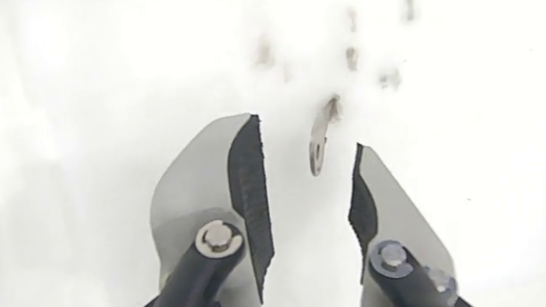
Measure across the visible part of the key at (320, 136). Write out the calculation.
Physical size ~ 3.0 cm
Edge pixels: (309, 167), (336, 94)
Size in the image = sqrt((336 - 309)**2 + (167 - 94)**2) = 78 px
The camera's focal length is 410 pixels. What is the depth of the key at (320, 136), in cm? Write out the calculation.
Depth = focal length * physical size / size in the image = 410 * 3.0 / 78 = 15.8 cm
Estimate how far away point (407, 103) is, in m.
0.17
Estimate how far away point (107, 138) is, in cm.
13.2
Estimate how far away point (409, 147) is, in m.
0.17
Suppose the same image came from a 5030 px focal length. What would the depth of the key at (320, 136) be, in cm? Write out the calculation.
Depth = focal length * physical size / size in the image = 5030 * 3.0 / 78 = 193.5 cm
